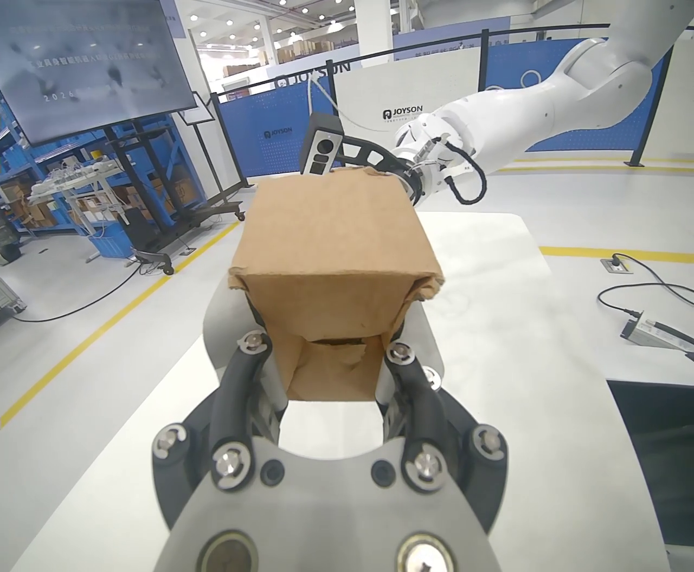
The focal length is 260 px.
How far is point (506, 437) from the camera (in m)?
0.270
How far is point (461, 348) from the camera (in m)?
0.368
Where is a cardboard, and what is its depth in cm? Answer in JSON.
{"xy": [333, 257], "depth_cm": 8.1}
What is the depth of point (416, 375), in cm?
8.3
